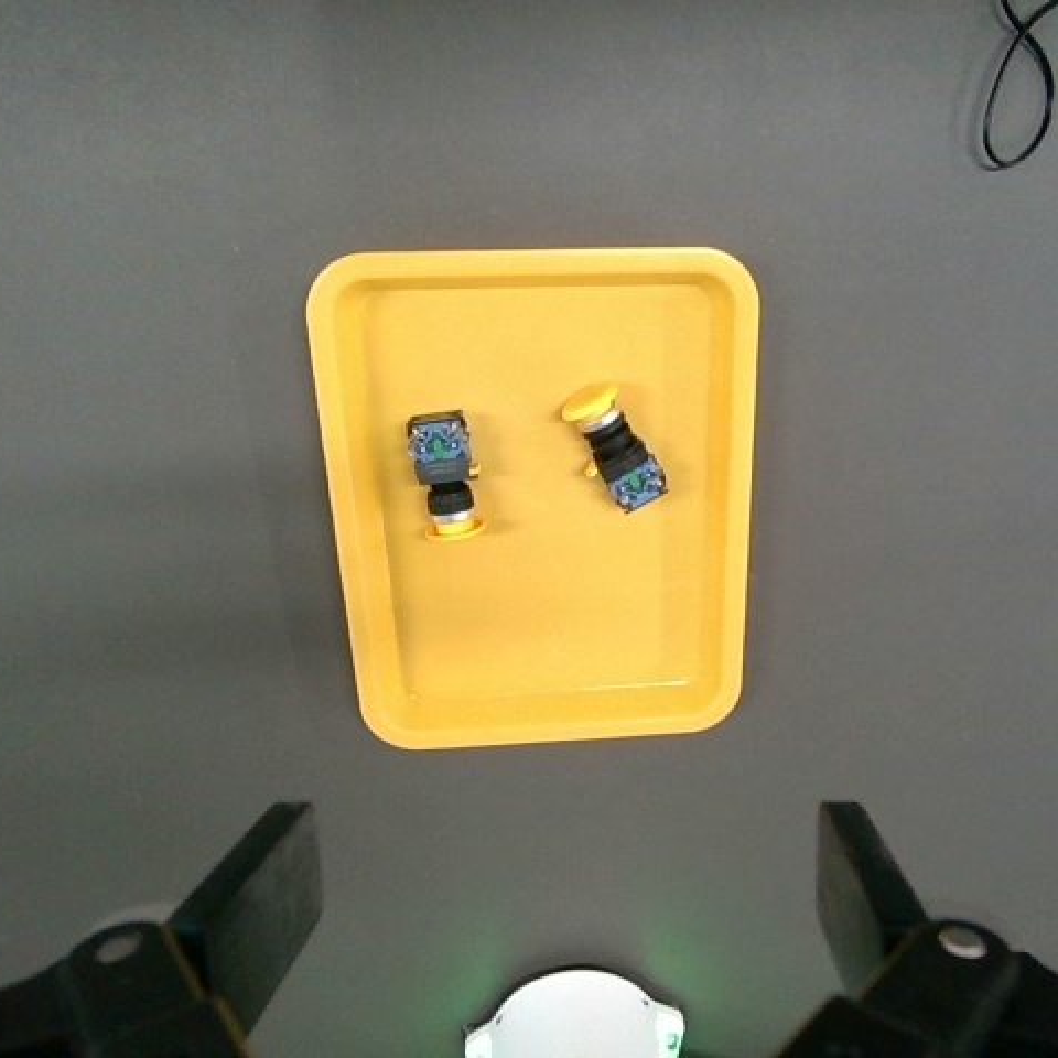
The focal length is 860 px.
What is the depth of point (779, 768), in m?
0.676
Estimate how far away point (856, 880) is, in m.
0.124
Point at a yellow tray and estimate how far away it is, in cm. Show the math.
Location: (585, 618)
Opposite edges: (530, 252), (543, 739)
Span in the image = √((543 - 530)² + (739 - 252)²) = 487 px
True span ≈ 33.7 cm
Distance = focal length × true span / span in the image = 860 × 33.7 / 487 = 59.5 cm
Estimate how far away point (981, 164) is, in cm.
51.4
